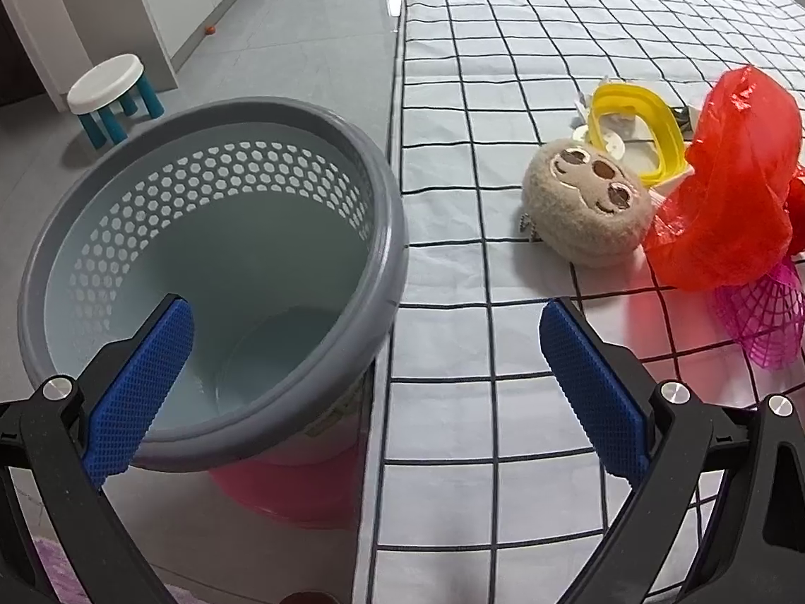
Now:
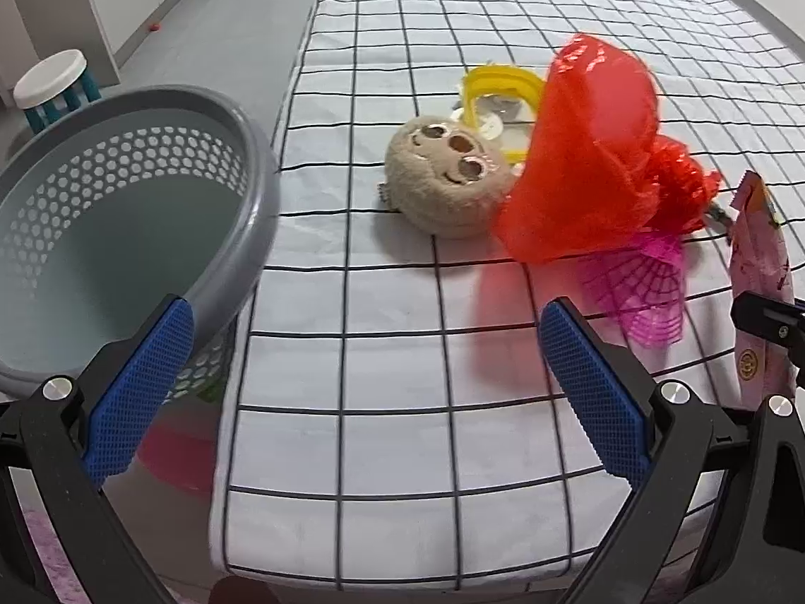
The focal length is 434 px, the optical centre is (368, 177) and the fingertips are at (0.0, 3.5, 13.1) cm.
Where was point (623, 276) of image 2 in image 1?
[744, 299]
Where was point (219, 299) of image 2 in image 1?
[358, 342]
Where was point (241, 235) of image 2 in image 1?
[378, 271]
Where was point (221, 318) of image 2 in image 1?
[357, 364]
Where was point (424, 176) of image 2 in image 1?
[577, 206]
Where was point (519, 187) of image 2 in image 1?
[681, 222]
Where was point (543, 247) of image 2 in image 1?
[697, 281]
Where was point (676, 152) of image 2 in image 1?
[803, 179]
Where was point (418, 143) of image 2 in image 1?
[562, 170]
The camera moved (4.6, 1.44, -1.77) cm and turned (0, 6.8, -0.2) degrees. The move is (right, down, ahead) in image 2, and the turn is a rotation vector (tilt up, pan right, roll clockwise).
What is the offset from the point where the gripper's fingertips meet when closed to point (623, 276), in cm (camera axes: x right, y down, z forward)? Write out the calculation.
Match in image 1: (744, 299)
Lens distortion: too large to triangulate
Depth ≈ 20.4 cm
Right of the camera ≈ 14.0 cm
Down from the camera ≈ 5.4 cm
From the fingertips = (right, down, depth) − fingertips = (14.0, 5.4, 20.4) − (0.0, 3.5, 13.1) = (14.0, 1.9, 7.3) cm
Is that point where the fingertips would close? no
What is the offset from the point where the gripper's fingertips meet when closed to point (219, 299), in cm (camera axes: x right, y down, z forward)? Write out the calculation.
Match in image 1: (358, 342)
Lens distortion: too large to triangulate
Depth ≈ 19.3 cm
Right of the camera ≈ -7.1 cm
Down from the camera ≈ 5.8 cm
From the fingertips = (right, down, depth) − fingertips = (-7.1, 5.8, 19.3) − (0.0, 3.5, 13.1) = (-7.1, 2.3, 6.2) cm
Is that point where the fingertips would close? no
